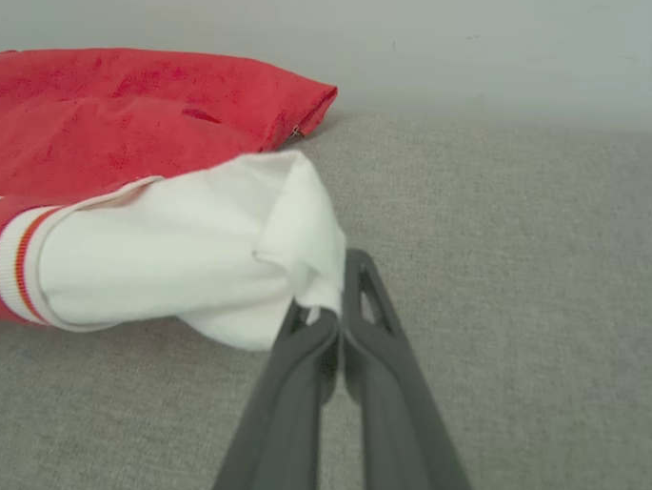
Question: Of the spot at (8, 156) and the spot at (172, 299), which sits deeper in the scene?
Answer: The spot at (8, 156) is farther.

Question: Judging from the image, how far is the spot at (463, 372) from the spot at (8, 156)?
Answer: Straight line: 29.5 cm.

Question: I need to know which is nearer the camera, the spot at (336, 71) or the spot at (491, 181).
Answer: The spot at (491, 181), I think.

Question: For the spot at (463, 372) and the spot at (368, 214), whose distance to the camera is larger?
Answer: I think the spot at (368, 214).

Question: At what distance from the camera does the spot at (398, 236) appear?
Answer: 24.2 cm or so.

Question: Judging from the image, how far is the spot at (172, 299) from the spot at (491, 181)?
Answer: Estimated: 20.2 cm.

